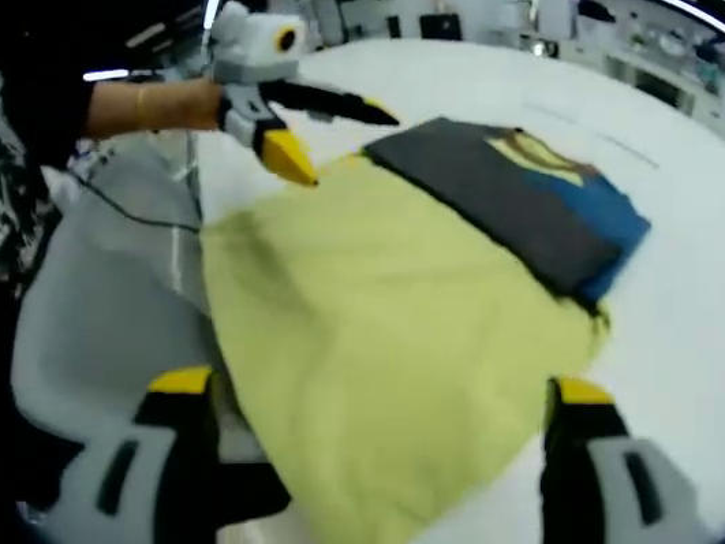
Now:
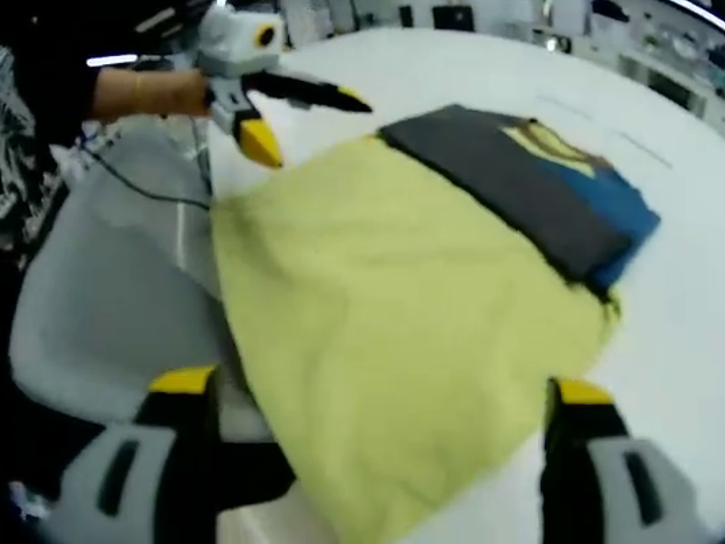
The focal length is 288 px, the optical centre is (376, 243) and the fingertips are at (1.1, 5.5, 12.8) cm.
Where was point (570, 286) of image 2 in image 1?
[557, 300]
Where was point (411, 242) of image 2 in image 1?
[396, 262]
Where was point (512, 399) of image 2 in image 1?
[499, 416]
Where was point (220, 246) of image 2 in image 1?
[209, 265]
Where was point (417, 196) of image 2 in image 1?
[401, 214]
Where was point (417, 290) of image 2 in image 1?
[403, 310]
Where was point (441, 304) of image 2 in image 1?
[427, 324]
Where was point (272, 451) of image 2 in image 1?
[265, 471]
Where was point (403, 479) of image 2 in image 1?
[394, 498]
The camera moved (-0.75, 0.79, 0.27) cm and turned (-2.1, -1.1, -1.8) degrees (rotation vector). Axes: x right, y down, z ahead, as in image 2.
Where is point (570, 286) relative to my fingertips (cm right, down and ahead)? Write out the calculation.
Match in image 1: (557, 300)
Lens distortion: too large to triangulate
Depth by eye ≈ 17.9 cm
Right of the camera ≈ 14.5 cm
Down from the camera ≈ 3.2 cm
Offset = (right, down, depth) - fingertips = (14.5, 3.2, 17.9) - (1.1, 5.5, 12.8) = (13.4, -2.3, 5.1) cm
Would closing now pinch that exact spot? no
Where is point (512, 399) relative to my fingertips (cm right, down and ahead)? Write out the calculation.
Match in image 1: (499, 416)
Lens distortion: too large to triangulate
Depth by eye ≈ 13.7 cm
Right of the camera ≈ 7.9 cm
Down from the camera ≈ 9.1 cm
Offset = (right, down, depth) - fingertips = (7.9, 9.1, 13.7) - (1.1, 5.5, 12.8) = (6.8, 3.6, 0.9) cm
Would closing now pinch that exact spot? no
